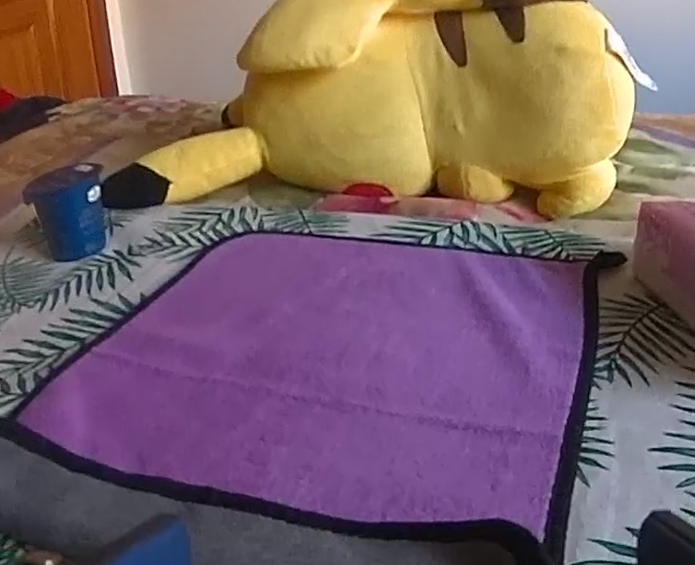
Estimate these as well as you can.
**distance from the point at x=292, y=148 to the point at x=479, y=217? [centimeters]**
18.1 cm

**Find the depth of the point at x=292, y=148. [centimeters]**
61.7 cm

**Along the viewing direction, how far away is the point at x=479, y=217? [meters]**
0.569 m

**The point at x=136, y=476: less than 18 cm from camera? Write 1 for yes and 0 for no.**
0

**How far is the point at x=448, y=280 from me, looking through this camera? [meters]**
0.429 m

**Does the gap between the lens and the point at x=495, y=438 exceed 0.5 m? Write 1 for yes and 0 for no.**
0

